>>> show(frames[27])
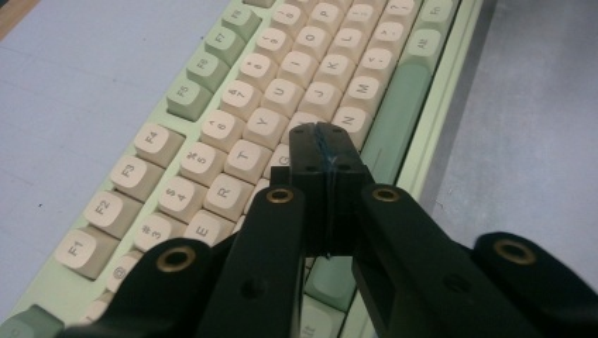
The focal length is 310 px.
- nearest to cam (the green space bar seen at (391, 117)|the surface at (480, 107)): the green space bar seen at (391, 117)
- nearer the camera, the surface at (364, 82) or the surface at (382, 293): the surface at (382, 293)
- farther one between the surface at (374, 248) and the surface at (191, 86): the surface at (191, 86)
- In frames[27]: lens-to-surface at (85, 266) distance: 5.0 inches
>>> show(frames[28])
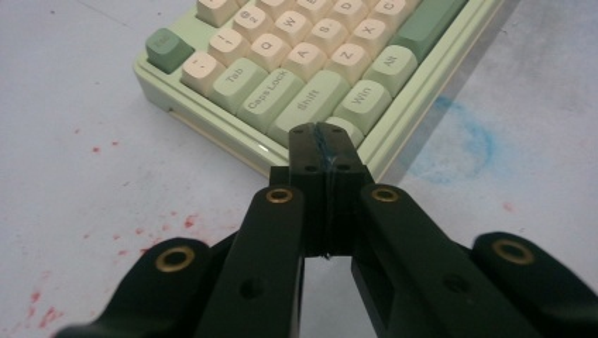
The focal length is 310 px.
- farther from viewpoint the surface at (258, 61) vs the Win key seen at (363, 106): the surface at (258, 61)
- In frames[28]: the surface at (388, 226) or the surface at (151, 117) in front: the surface at (388, 226)
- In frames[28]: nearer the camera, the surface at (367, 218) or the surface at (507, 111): the surface at (367, 218)
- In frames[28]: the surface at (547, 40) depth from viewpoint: 6.4 inches
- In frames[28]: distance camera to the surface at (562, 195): 5.0 inches
